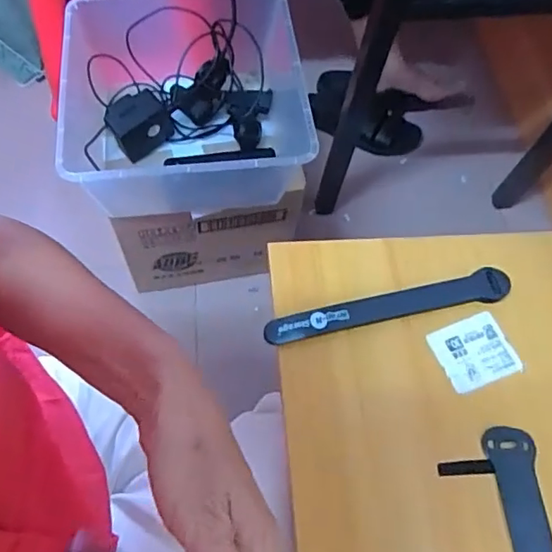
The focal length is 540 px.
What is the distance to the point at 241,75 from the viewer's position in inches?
32.27

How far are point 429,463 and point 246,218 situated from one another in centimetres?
46.3

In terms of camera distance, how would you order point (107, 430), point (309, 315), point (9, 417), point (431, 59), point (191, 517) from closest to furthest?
point (191, 517) < point (9, 417) < point (309, 315) < point (107, 430) < point (431, 59)

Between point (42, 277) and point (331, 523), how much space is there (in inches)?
10.41

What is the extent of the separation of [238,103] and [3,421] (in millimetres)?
584

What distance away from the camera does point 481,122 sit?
1.186m

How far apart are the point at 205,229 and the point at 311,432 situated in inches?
17.60

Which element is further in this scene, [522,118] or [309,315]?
[522,118]

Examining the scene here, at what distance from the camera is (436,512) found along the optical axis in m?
0.407

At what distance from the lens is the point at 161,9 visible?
70.2cm

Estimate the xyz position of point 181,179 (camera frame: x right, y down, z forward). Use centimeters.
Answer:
(-13.7, -13.8, 74.3)

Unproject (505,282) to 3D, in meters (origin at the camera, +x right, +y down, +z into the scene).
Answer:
(0.183, 0.003, 0.464)

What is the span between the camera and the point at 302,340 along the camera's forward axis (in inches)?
17.23

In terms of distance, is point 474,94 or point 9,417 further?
point 474,94

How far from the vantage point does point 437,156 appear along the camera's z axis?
1.189m

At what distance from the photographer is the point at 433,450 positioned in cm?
42.5

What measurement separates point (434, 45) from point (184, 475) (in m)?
1.068

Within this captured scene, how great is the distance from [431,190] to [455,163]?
0.243 feet

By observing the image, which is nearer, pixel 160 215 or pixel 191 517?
pixel 191 517

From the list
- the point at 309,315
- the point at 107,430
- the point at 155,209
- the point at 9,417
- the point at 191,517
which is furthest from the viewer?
the point at 155,209

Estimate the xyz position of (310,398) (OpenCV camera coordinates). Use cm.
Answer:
(2.4, 9.1, 42.6)

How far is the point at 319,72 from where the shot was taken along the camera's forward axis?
48.26 inches

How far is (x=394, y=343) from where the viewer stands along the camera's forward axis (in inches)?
17.77
